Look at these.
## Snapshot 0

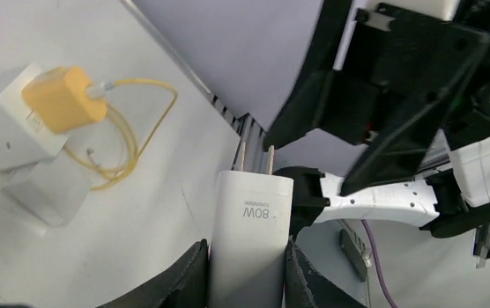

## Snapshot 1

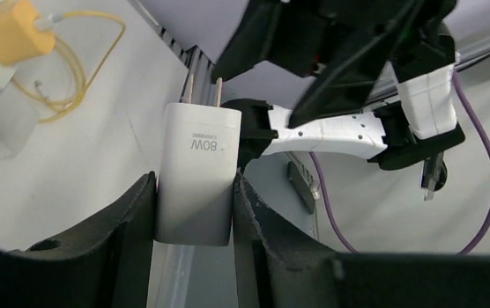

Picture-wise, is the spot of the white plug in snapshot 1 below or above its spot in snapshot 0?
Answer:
above
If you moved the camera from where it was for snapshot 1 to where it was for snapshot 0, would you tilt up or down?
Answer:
up
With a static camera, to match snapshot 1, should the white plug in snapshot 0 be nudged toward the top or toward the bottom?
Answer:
toward the top
